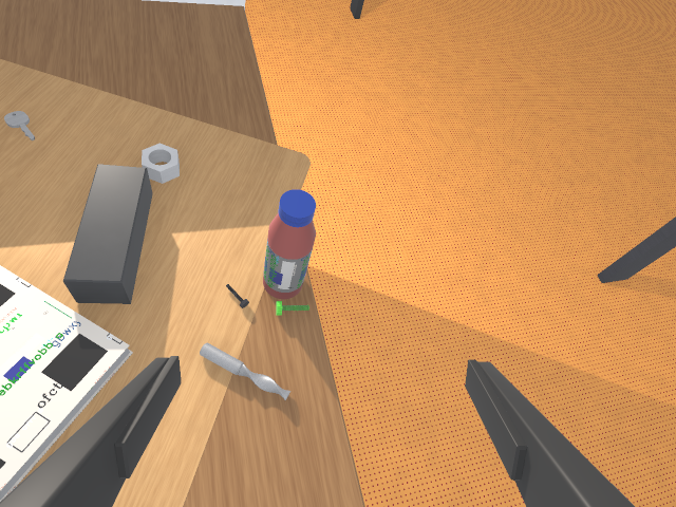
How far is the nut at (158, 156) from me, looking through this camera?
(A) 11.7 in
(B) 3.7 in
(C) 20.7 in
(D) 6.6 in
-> (C)
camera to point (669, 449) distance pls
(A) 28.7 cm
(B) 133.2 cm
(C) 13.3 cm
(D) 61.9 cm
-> (B)
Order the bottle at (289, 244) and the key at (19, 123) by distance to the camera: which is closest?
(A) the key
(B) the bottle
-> (B)
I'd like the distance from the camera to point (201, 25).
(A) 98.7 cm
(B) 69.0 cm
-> (B)
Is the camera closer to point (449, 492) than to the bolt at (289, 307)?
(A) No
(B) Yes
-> (A)
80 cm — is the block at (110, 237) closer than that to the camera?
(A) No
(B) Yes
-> (B)
